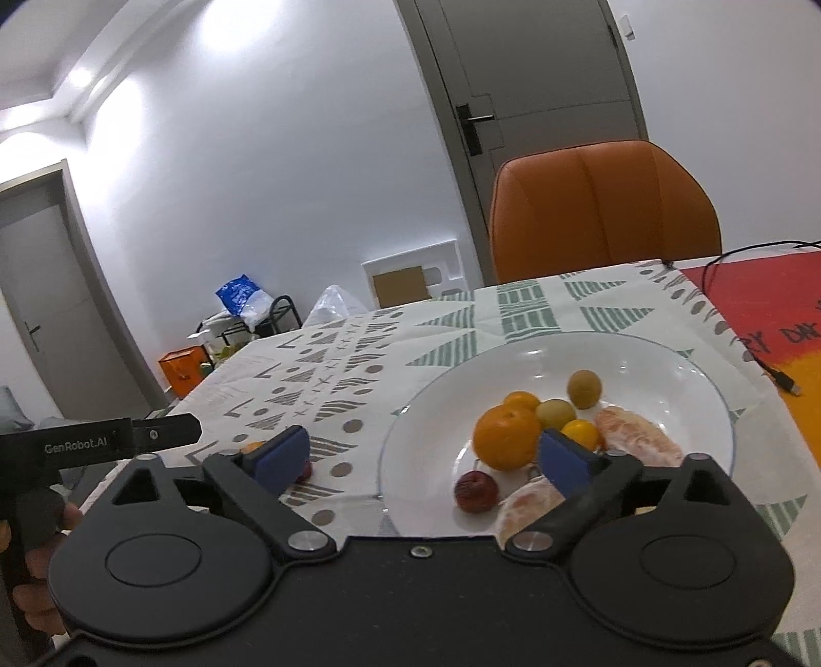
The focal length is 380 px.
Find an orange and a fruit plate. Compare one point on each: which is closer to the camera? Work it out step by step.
Orange: pixel (506, 434), depth ~ 21.1 cm
Fruit plate: pixel (426, 452), depth ~ 23.7 cm
Compare the depths: 21.1 < 23.7
Closer: orange
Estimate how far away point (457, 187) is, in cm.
156.1
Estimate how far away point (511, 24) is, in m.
1.17
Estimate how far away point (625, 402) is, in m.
0.23
